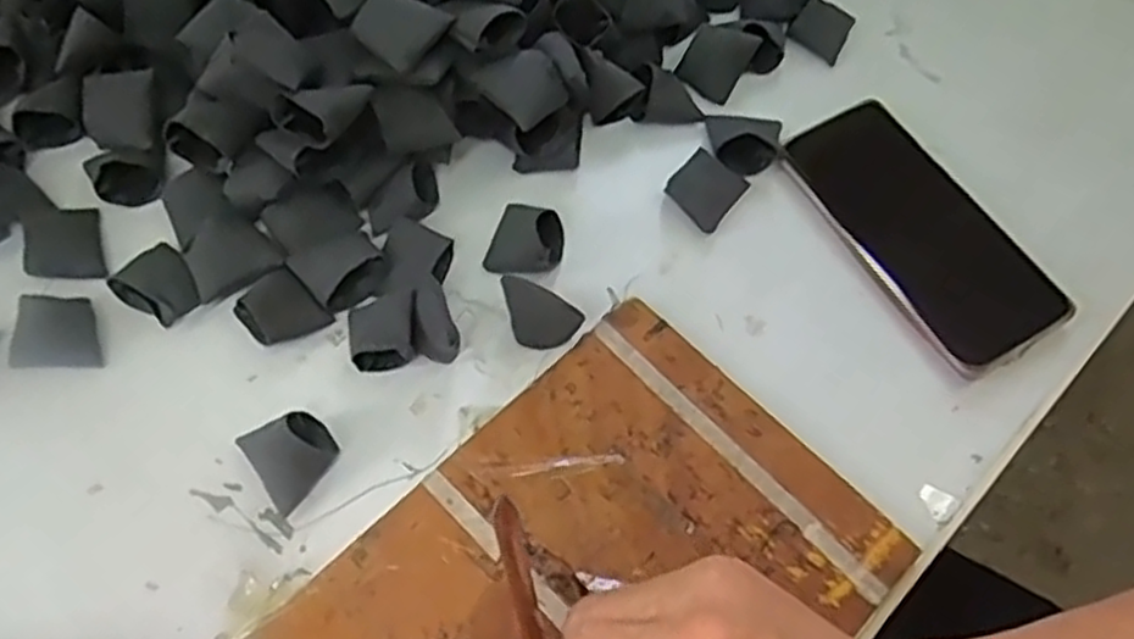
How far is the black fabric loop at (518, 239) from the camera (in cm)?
45.4
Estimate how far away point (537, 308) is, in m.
0.418
